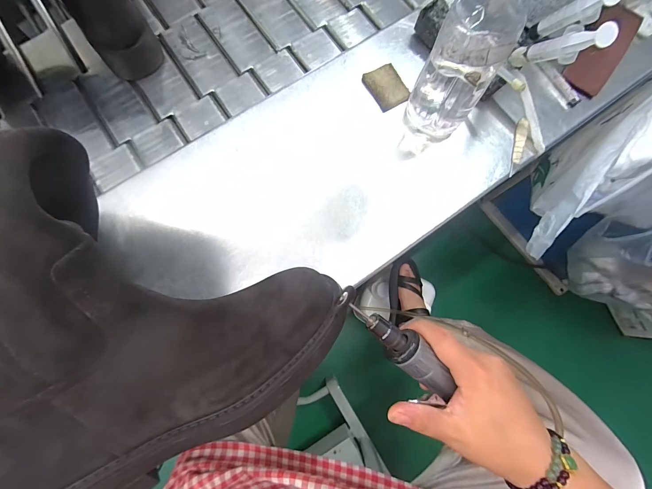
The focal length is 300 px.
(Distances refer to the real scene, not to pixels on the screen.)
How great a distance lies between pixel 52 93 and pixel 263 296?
17.70 inches

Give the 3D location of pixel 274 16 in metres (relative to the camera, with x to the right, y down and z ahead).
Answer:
(-0.076, -0.338, 0.448)

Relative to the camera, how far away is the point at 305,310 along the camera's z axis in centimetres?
24.0

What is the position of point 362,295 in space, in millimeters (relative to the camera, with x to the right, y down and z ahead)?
(100, 141, 839)

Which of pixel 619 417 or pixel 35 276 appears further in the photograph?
pixel 619 417

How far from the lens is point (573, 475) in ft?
0.711

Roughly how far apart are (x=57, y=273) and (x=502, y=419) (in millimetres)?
303

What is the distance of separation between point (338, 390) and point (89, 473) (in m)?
0.780

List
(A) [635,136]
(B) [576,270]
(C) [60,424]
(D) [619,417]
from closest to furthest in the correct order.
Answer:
(C) [60,424] < (A) [635,136] < (B) [576,270] < (D) [619,417]

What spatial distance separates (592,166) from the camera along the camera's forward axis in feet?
1.603

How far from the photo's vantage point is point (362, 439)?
2.809ft

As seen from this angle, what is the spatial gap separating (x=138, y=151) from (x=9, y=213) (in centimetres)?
29.1

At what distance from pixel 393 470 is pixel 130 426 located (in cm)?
93.7

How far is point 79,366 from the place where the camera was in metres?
0.178

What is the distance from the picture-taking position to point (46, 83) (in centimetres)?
42.7

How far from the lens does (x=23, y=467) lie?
18.1cm

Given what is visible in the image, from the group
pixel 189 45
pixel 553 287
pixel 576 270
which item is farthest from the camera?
pixel 553 287

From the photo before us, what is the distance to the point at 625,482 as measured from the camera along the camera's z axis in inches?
13.42

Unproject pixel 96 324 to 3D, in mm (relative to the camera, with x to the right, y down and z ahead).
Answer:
(-134, 46, 176)

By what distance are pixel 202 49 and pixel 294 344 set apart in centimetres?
44.0

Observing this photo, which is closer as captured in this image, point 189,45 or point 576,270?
point 189,45

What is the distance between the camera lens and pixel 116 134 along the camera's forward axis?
405mm

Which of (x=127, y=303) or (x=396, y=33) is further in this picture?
(x=396, y=33)
